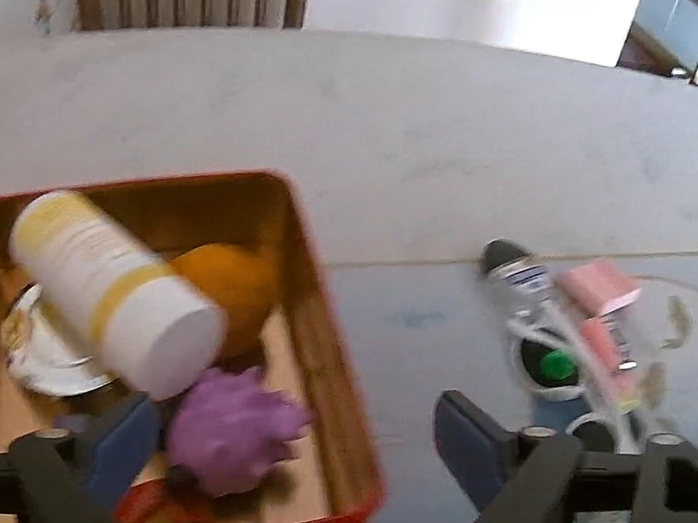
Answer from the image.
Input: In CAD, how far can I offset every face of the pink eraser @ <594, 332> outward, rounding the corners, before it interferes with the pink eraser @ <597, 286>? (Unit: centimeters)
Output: 1.0 cm
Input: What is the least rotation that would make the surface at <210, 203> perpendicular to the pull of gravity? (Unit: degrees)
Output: 88°
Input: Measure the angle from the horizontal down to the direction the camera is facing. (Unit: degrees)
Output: 47°
